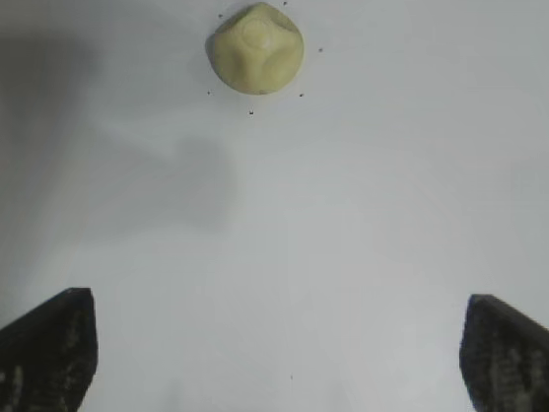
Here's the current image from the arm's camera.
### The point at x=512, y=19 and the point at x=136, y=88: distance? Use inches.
11

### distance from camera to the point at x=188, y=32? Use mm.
367

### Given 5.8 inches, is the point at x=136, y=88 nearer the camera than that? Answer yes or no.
no

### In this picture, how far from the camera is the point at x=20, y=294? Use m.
0.34

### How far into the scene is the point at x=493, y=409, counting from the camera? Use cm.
11

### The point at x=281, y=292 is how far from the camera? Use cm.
34

